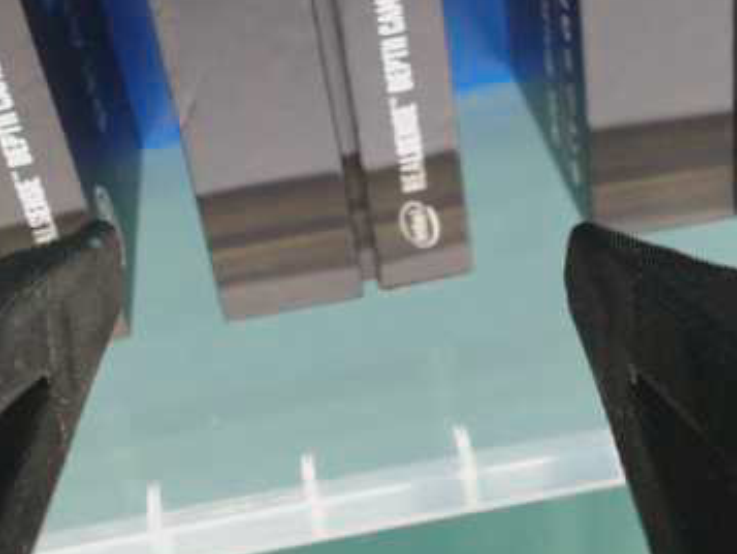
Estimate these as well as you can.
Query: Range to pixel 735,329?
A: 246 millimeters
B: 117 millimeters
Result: B
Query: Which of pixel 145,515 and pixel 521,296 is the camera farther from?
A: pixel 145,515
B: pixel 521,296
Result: B
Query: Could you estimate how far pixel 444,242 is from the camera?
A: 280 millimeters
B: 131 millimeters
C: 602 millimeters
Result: A
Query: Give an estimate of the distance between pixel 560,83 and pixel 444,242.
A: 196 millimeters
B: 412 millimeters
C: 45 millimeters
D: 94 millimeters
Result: C
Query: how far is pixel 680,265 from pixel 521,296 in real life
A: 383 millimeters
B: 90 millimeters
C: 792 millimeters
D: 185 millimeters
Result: D
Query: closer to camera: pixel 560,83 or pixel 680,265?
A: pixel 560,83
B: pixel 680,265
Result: B
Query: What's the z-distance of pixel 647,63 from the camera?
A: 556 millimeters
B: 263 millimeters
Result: B
